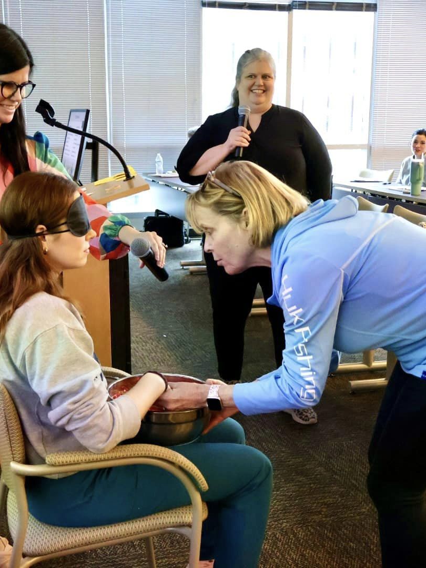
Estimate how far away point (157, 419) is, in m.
1.470
